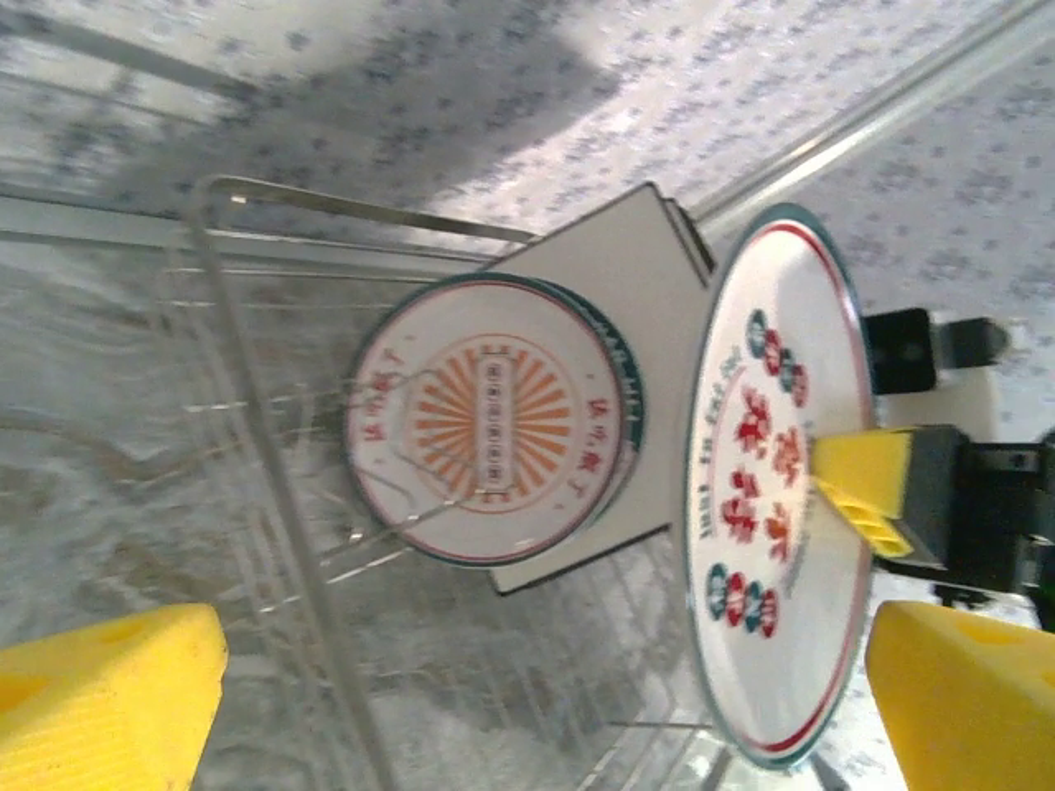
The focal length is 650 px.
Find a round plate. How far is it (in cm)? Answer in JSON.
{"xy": [488, 388], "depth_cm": 40.9}
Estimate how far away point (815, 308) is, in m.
0.244
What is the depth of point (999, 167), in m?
0.671
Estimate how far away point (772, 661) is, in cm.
21.8
